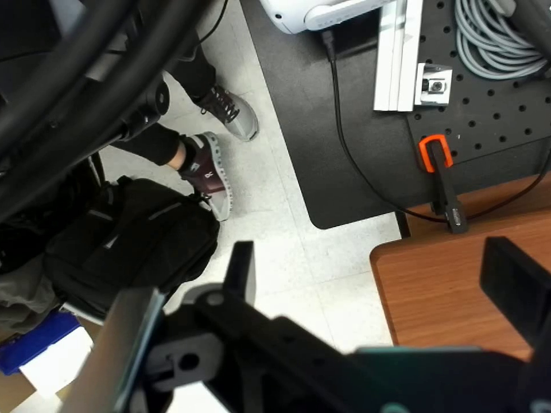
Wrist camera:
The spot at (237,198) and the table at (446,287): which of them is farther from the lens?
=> The spot at (237,198) sits farther back.
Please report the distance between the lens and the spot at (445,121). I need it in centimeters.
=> Its depth is about 45.2cm.
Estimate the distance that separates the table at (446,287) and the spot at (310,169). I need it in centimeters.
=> Best guess: 20.7cm.
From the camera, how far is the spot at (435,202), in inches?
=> Roughly 19.1in.
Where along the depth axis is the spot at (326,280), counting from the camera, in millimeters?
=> It's roughly 1403mm from the lens.
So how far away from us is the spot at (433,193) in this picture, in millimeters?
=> The camera is 481mm from the spot at (433,193).
